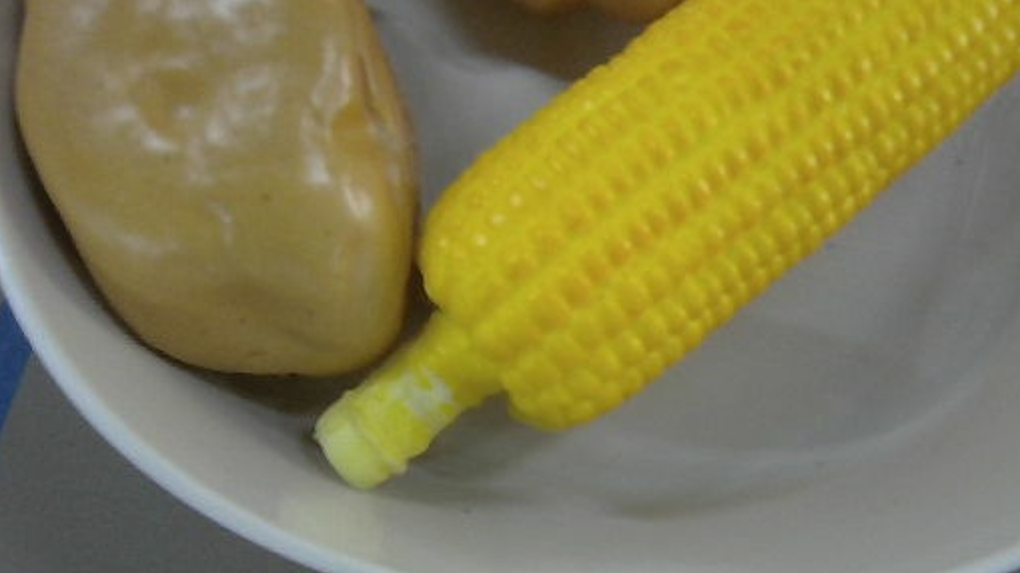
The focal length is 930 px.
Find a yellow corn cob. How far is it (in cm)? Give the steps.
Position in the image: (702, 163)
Endpoints: (619, 54), (788, 265)
Apparent size = √((788 - 619)² + (265 - 54)²) = 270 px
True size ≈ 4.6 cm
Distance from the camera = focal length · true size / apparent size = 930 · 4.6 / 270 = 15.8 cm
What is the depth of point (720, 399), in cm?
20.2
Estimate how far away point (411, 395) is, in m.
0.161
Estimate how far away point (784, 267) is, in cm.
15.9
